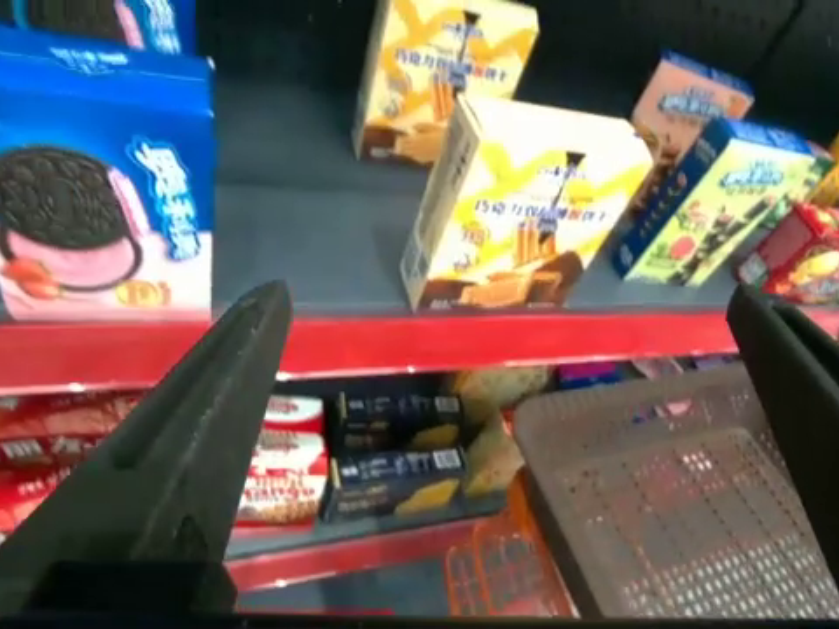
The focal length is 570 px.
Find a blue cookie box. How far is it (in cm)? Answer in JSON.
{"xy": [34, 88], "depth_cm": 20.4}
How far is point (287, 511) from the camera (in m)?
0.628
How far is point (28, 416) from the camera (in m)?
0.533
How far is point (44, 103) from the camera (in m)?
0.208
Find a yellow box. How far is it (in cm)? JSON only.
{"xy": [450, 46], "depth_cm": 42.1}
